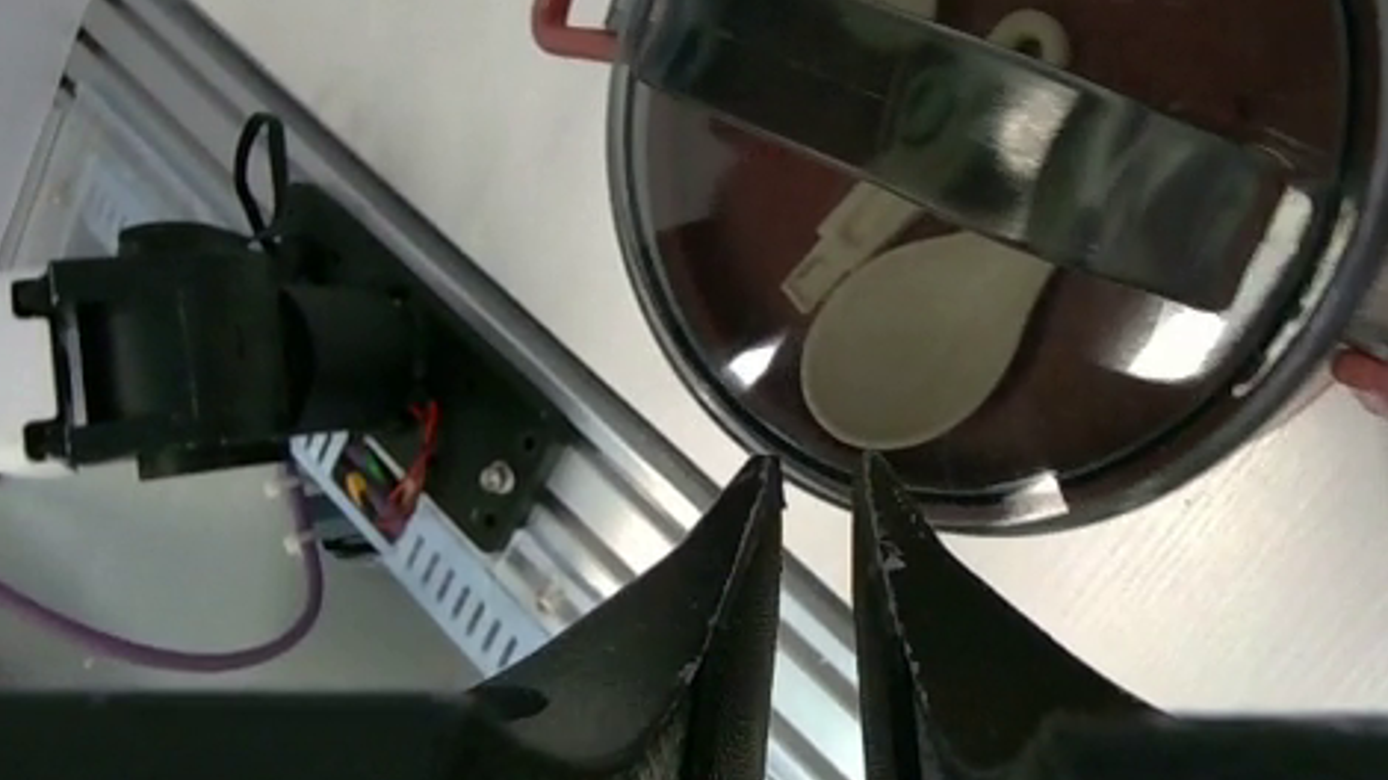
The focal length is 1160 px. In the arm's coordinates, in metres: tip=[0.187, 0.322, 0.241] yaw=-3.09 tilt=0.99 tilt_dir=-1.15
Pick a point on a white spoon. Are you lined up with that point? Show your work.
White spoon: at (914, 338)
Going straight down, the gripper lands at: (975, 436)
Error right in the image ≈ -0.012 m
Error up in the image ≈ 0.017 m
Image right, in the arm's axes = (cos(yaw), sin(yaw)) = (cos(-3.09), sin(-3.09)) = (-0.999, -0.052)
Image up, in the arm's axes = (-sin(yaw), cos(yaw)) = (0.052, -0.999)
Move = error right × image right + error up × image up = -0.012 × (-0.999, -0.052) + 0.017 × (0.052, -0.999) = (0.013, -0.016) m
Target = tip + move = (0.187, 0.322) + (0.013, -0.016) = (0.200, 0.306) m
Length of the move = √(0.013² + (-0.016)²) = 0.021 m
Lined up (within 0.02 m)? 0.021 ≥ 0.02, so no
